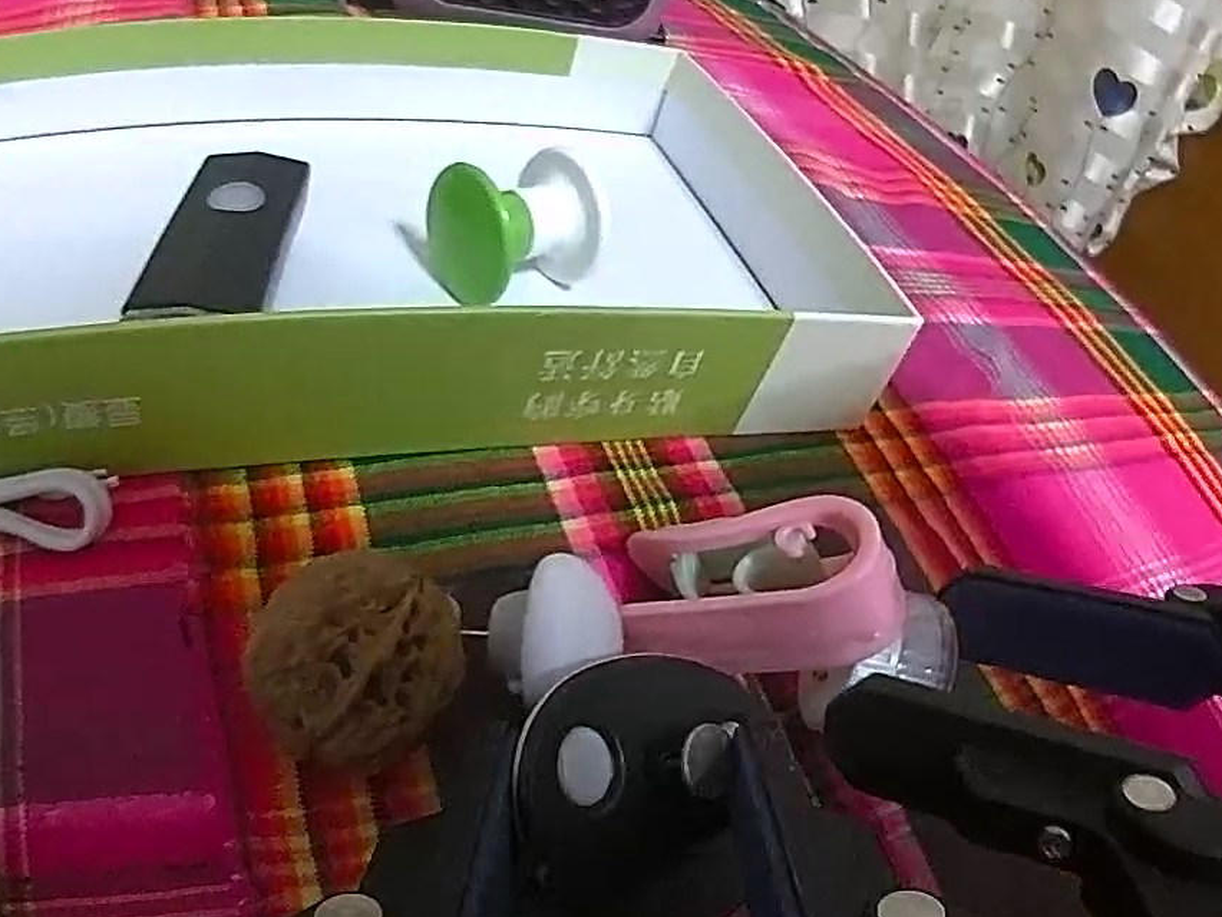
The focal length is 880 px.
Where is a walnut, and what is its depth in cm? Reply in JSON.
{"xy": [356, 666], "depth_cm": 10.8}
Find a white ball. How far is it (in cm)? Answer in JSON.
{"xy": [575, 637], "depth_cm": 12.2}
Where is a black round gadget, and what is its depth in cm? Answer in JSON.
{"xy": [626, 781], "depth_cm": 11.2}
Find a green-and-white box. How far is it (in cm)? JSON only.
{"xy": [339, 391], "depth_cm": 14.4}
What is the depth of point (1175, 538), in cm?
22.4
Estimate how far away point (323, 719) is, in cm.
10.7
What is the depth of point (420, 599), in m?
0.12
